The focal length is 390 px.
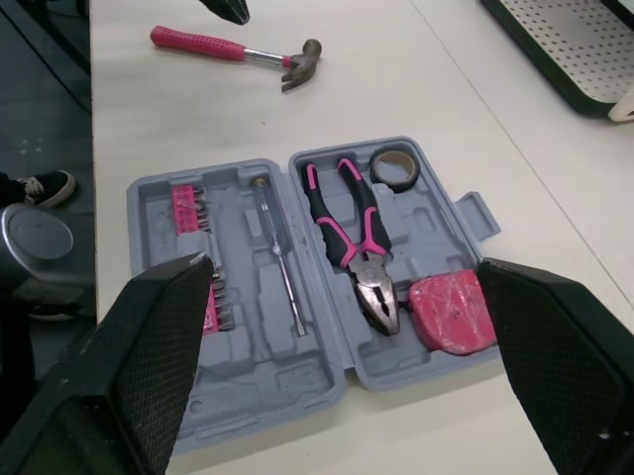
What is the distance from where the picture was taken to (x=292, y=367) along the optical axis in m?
0.253

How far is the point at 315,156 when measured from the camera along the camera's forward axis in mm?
335

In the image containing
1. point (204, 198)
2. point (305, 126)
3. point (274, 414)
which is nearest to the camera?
point (274, 414)

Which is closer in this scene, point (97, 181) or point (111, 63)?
point (97, 181)

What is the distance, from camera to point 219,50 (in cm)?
41.7

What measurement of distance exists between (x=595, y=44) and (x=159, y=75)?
51.9 cm

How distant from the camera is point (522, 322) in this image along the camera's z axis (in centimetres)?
8.1

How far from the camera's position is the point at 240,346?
252 millimetres

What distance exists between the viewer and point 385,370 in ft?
0.841

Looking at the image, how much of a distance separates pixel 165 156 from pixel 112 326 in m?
0.316

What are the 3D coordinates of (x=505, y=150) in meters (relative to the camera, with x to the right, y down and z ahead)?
(0.189, -0.091, 0.385)

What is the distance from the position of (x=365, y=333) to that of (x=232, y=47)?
33.8 cm

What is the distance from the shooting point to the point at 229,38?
17.29 inches

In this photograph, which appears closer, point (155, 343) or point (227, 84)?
point (155, 343)

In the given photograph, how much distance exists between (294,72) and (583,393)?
1.302ft

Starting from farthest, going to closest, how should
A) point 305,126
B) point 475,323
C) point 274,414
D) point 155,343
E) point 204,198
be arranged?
point 305,126, point 204,198, point 475,323, point 274,414, point 155,343

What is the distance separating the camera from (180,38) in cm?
42.0

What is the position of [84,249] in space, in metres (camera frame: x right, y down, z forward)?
(-0.241, 0.009, 0.397)

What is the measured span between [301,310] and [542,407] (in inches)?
7.94

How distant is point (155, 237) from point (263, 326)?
113 millimetres

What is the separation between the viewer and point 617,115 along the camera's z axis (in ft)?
1.312

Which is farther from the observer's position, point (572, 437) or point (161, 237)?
point (161, 237)

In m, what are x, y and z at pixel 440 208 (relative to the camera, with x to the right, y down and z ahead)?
(0.102, -0.028, 0.322)
